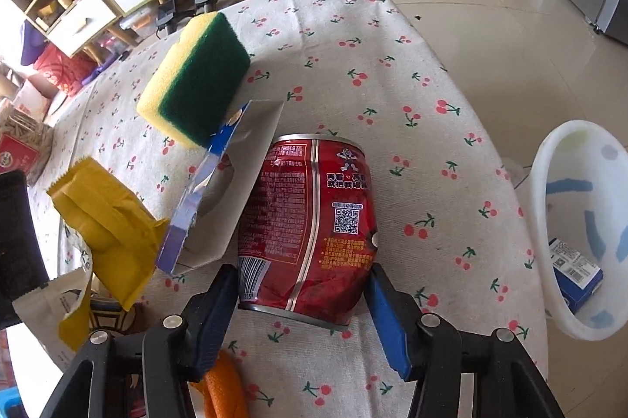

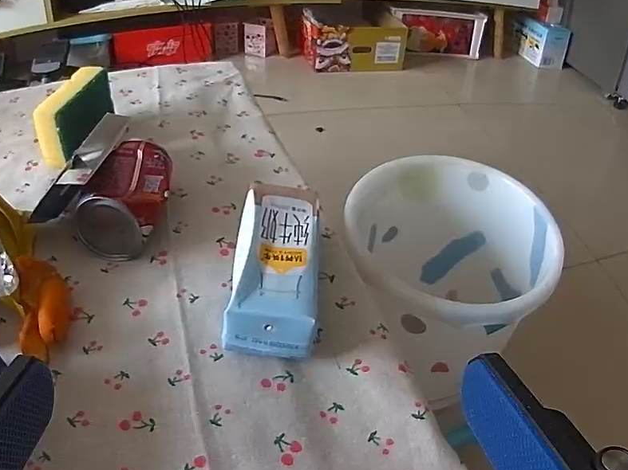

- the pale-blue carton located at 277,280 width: 4.7 cm
